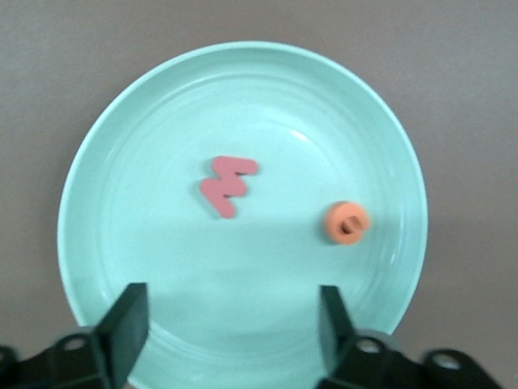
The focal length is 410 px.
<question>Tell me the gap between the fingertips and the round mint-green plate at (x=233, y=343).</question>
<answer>approx. 86 mm</answer>
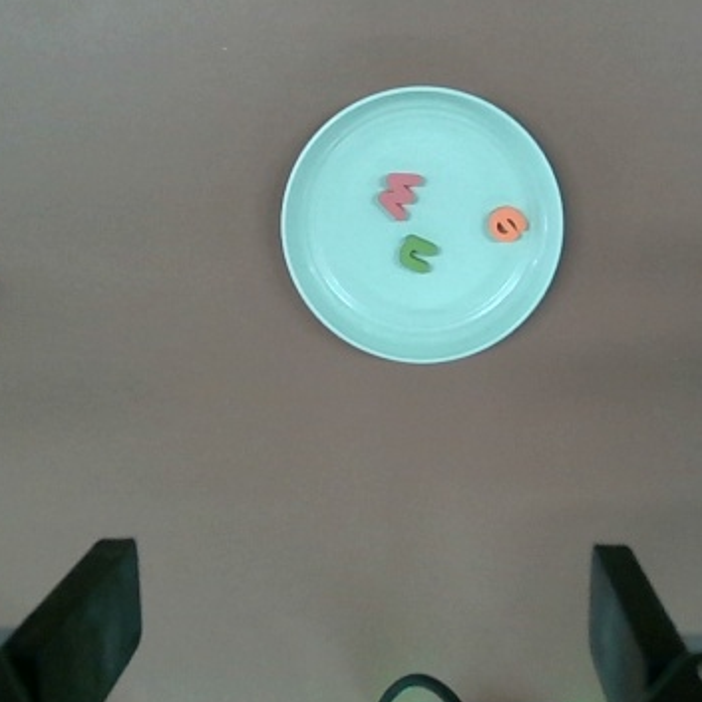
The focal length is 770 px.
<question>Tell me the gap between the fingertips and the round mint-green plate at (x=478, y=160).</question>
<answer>approx. 415 mm</answer>
